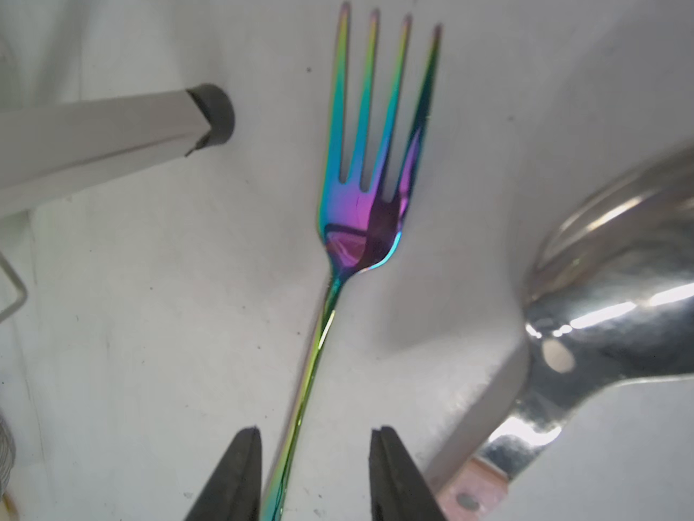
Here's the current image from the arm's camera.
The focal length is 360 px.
Question: Looking at this photo, what's the depth of the surface at (443, 134)? No need to be exact.
Answer: approximately 86 mm

Question: Looking at this photo, what's the depth of the surface at (662, 112)? No need to be exact.
Answer: approximately 71 mm

Question: Looking at this photo, what's the depth of the surface at (18, 419)? No need to be exact.
Answer: approximately 274 mm

Question: Looking at this photo, what's the depth of the surface at (640, 178)? No need to be exact.
Answer: approximately 76 mm

Question: Looking at this photo, what's the depth of the surface at (333, 316)? No need to be exact.
Answer: approximately 119 mm

Question: Looking at this photo, what's the depth of the surface at (586, 128)? No need to be exact.
Answer: approximately 76 mm

Question: How far is the surface at (599, 170) from where the picture was taken? No need to be exact.
Answer: approximately 78 mm

